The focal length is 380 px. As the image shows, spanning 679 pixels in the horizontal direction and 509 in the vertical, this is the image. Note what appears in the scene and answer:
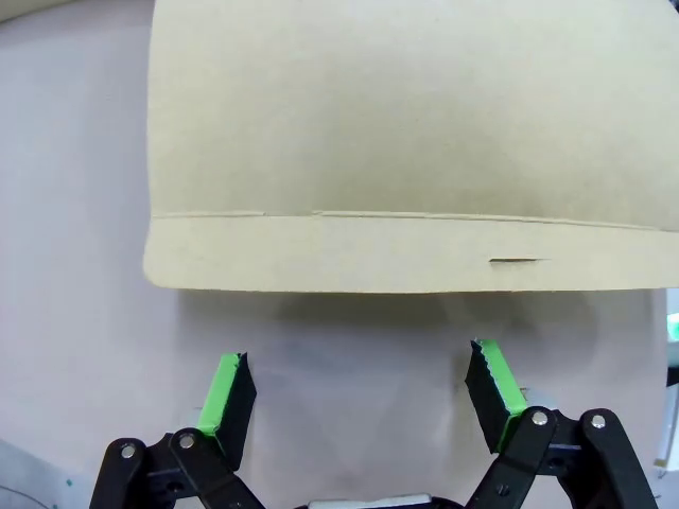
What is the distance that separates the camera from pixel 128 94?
17.4 centimetres

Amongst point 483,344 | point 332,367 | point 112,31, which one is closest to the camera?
point 483,344

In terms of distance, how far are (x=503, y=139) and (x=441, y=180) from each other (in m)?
0.024

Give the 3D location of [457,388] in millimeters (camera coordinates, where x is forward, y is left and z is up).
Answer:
(156, -51, -56)

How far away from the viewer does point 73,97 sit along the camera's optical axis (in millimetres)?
171

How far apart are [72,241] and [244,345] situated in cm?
9.9

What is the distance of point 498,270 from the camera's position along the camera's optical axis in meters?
0.103

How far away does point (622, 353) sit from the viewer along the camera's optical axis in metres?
0.166

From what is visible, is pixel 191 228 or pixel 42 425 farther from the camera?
pixel 42 425

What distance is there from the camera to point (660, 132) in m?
0.104

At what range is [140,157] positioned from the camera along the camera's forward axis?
6.57 inches

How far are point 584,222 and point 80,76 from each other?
0.864 feet

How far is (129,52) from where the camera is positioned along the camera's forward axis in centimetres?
18.0

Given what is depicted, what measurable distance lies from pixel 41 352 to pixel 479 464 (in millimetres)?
210

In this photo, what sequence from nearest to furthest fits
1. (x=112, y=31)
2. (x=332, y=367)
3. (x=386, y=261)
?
1. (x=386, y=261)
2. (x=332, y=367)
3. (x=112, y=31)

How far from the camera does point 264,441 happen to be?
0.144 m

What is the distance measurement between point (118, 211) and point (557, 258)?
0.180 m

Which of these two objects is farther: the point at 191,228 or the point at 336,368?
the point at 336,368

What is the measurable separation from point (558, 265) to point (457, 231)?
0.110 feet

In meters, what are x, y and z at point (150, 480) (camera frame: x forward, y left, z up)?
(0.081, 0.050, -0.058)

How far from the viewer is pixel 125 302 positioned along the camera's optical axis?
151 millimetres

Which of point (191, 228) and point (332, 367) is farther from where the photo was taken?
point (332, 367)

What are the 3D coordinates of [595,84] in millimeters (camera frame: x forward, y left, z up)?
(104, -90, 61)
